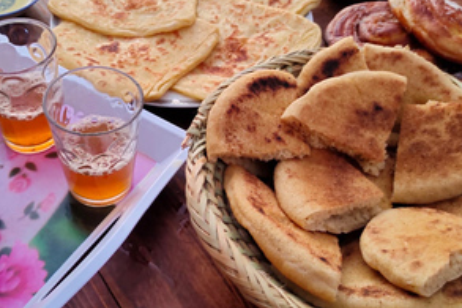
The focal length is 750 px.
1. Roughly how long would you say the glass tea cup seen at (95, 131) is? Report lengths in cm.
9.4 centimeters
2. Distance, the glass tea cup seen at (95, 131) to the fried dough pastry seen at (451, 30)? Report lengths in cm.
30.1 centimeters
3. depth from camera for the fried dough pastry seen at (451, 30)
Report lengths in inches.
23.9 inches
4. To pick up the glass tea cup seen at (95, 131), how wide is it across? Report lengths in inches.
2.3 inches
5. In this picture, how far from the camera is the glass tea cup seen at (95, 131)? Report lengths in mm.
532 millimeters
